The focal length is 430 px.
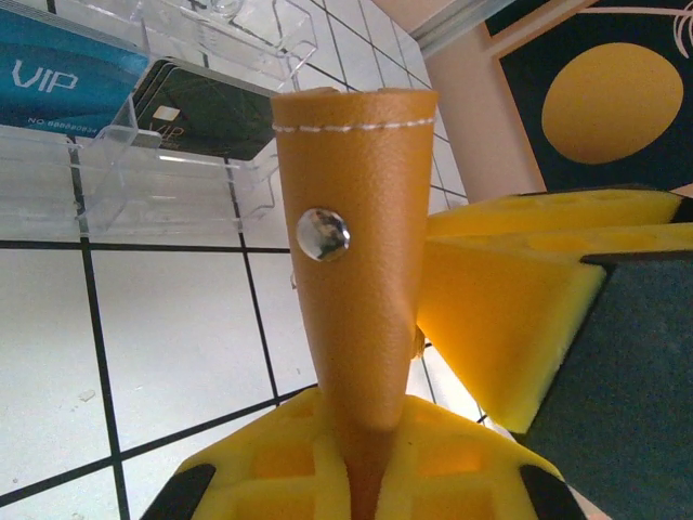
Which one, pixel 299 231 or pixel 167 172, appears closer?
pixel 299 231

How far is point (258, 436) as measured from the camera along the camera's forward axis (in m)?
0.073

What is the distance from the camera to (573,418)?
0.241 feet

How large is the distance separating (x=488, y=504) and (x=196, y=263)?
0.225m

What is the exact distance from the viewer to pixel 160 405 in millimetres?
211

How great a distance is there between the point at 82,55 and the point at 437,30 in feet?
2.433

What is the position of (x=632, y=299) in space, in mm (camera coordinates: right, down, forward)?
(44, 6, 65)

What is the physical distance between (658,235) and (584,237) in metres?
0.013

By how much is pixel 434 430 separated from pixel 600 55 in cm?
76.3

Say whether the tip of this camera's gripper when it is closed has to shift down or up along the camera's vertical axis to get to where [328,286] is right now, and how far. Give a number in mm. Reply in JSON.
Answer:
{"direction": "up", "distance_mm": 31}

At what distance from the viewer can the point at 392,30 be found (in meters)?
0.664

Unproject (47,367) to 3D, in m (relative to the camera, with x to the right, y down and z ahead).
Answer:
(-0.126, 0.044, 0.179)

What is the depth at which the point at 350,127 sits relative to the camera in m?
0.045

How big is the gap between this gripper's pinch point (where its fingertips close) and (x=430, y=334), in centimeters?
2.6

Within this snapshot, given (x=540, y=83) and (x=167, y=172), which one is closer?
(x=167, y=172)

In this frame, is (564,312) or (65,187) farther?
(65,187)

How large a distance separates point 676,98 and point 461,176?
314 mm

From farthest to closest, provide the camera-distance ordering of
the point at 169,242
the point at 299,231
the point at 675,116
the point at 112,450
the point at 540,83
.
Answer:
the point at 540,83, the point at 675,116, the point at 169,242, the point at 112,450, the point at 299,231

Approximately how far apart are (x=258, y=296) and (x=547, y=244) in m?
0.225

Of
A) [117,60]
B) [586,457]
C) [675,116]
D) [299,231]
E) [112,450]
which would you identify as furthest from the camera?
[675,116]

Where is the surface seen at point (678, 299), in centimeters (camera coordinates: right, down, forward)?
(5.0, 0.6, 6.3)

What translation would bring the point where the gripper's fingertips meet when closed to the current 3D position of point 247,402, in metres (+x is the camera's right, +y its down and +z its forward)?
(-0.059, 0.048, 0.158)

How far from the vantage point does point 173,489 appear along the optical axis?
6.0 cm

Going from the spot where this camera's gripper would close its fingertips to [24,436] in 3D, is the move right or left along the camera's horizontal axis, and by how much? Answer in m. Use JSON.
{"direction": "left", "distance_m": 0.127}

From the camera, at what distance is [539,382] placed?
73 millimetres

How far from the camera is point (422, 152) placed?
0.164 ft

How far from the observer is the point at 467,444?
7.2 cm
